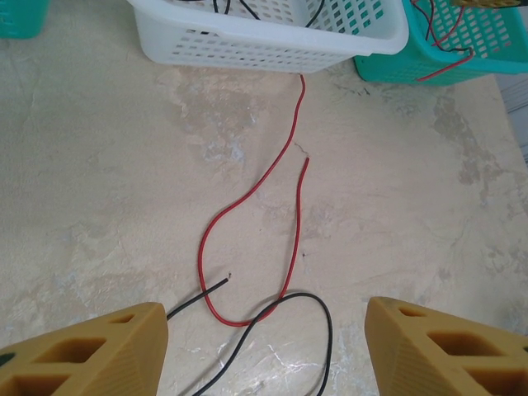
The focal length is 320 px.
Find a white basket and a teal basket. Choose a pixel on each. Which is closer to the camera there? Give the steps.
White basket: at (215, 32), depth ≈ 20.5 cm
Teal basket: at (493, 32), depth ≈ 45.9 cm
Compare the depths: 20.5 < 45.9
Closer to the camera: white basket
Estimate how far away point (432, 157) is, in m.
0.453
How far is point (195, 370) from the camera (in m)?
0.247
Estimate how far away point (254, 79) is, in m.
0.339
